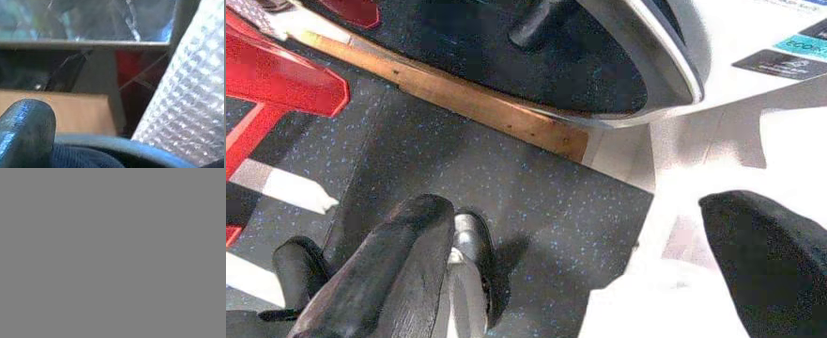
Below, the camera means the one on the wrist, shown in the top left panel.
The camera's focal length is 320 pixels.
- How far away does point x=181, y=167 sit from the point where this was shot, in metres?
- 0.166 m
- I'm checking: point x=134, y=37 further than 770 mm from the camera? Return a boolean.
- false
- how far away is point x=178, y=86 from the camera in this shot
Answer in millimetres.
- 222 mm
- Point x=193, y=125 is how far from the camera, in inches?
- 8.3 in
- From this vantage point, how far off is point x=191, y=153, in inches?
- 8.5 in
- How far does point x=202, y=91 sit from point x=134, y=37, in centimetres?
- 21.7 cm
